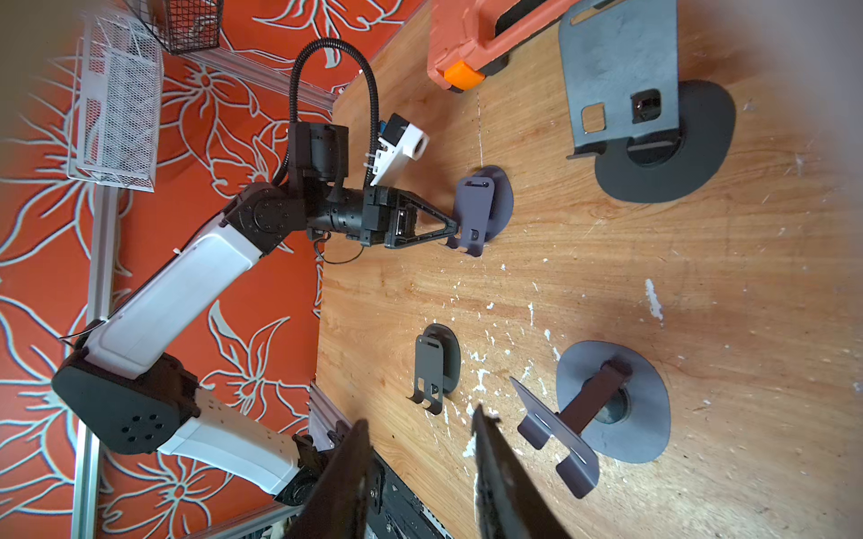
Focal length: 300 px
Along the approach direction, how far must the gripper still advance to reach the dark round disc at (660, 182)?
163 millimetres ahead.
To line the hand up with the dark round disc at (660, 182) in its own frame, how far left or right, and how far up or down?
Go 175 millimetres to the right and 38 millimetres up.
